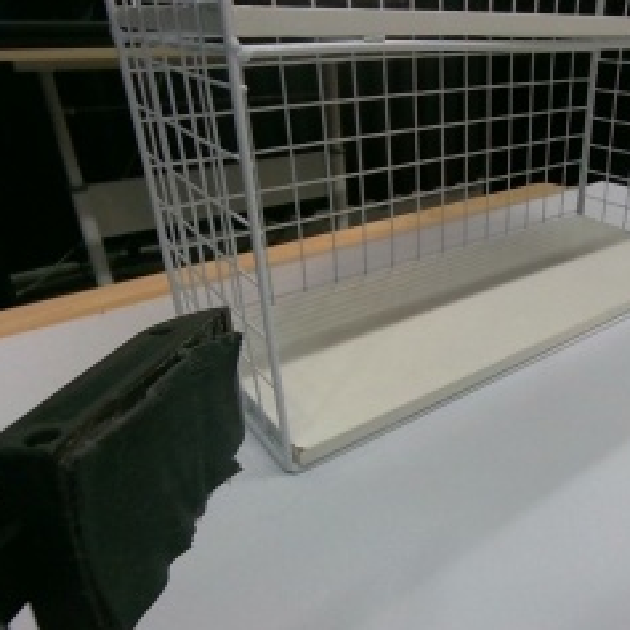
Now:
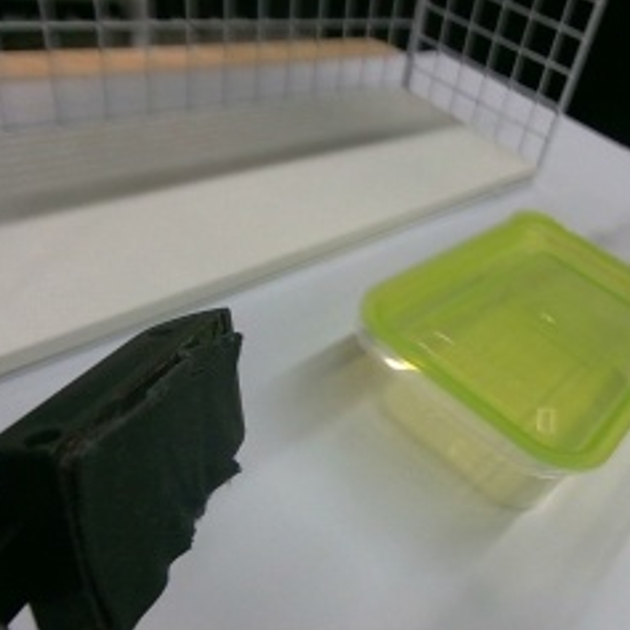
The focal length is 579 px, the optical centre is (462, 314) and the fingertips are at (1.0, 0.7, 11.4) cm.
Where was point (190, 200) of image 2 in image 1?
[434, 322]
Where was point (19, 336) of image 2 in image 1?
[342, 424]
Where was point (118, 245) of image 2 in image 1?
[391, 359]
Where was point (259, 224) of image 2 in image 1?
[488, 333]
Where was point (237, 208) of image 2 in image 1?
[470, 324]
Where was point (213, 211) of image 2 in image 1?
[453, 328]
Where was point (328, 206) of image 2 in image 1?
[538, 314]
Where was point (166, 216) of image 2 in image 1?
[420, 335]
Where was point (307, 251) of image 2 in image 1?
[529, 350]
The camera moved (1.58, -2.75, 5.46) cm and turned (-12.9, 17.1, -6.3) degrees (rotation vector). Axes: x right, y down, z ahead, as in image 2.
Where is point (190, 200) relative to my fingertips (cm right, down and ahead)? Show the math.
Same point in image 1: (434, 322)
Lens distortion: small
Without the rotation = (434, 322) rotated by (12.9, -17.1, 6.3) degrees = (256, 172)
Disparity in x = 256 - 190 = 66 px
Pixels from centre = 256 - 462 = -206 px
Depth = (focal length · move right - pixels from centre · move ahead) / disparity = (579 · 1.58 - (-206) · 5.46) / 66 = (914.82 - (-1124.76)) / 66 = 2039.58 / 66 = 30.9 cm
Right of the camera ≈ -14.7 cm
Down from the camera ≈ -6.1 cm
From the fingertips = (right, down, depth) - fingertips = (-14.7, -6.1, 30.9) - (1.0, 0.7, 11.4) = (-15.7, -6.8, 19.5) cm
Would closing now pinch that exact spot? no
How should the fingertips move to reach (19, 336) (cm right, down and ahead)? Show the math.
Same point in image 1: (342, 424)
Lens distortion: small
Without the rotation = (342, 424) rotated by (12.9, -17.1, 6.3) degrees = (141, 271)
Disparity in x = 141 - 19 = 122 px
Pixels from centre = 141 - 462 = -321 px
Depth = (focal length · move right - pixels from centre · move ahead) / disparity = (579 · 1.58 - (-321) · 5.46) / 122 = (914.82 - (-1752.66)) / 122 = 2667.48 / 122 = 21.9 cm
Right of the camera ≈ -17.0 cm
Down from the camera ≈ 0.8 cm
From the fingertips = (right, down, depth) - fingertips = (-17.0, 0.8, 21.9) - (1.0, 0.7, 11.4) = (-18.0, 0.1, 10.5) cm
Would closing now pinch that exact spot? no
